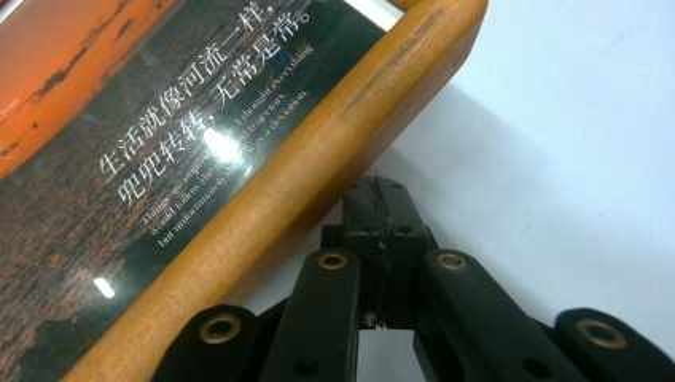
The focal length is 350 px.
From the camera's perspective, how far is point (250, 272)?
0.223ft

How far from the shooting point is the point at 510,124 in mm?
131

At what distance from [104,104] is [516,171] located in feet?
0.426

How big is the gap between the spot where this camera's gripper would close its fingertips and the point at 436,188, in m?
0.029

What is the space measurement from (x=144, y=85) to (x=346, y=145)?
53 mm

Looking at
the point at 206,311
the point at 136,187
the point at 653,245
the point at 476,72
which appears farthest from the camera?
the point at 476,72

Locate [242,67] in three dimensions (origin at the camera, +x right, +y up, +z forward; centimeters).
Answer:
(-2.2, 2.9, 8.2)

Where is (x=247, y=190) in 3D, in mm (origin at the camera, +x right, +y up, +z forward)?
(-20, 0, 76)

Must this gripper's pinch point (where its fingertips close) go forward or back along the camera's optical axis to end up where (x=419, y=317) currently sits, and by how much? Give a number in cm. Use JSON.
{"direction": "back", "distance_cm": 3.7}

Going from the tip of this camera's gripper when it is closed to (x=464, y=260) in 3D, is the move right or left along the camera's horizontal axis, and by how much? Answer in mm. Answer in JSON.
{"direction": "right", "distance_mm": 18}

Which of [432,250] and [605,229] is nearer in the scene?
[432,250]

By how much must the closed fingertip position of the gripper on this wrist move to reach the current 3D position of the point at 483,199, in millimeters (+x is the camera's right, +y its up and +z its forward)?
(42, 3, 8)

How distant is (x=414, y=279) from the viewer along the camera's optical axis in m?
0.076

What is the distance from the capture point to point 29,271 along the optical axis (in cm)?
8.0

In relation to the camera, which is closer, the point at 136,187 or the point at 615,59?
the point at 136,187

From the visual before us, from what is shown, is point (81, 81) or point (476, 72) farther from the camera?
point (476, 72)

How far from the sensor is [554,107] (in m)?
0.134

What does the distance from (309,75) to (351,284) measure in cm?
4.8

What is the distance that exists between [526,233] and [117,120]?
0.414ft

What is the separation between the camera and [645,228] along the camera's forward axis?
118 millimetres

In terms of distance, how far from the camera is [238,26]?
0.084m

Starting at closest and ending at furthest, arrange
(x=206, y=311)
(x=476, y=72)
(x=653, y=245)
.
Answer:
(x=206, y=311) → (x=653, y=245) → (x=476, y=72)

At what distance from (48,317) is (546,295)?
136 mm

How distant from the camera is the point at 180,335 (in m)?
0.054

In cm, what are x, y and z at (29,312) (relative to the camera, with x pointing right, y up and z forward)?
(-7.0, -2.8, 7.8)

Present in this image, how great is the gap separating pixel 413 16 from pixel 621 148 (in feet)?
0.350

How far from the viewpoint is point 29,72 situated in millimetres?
91
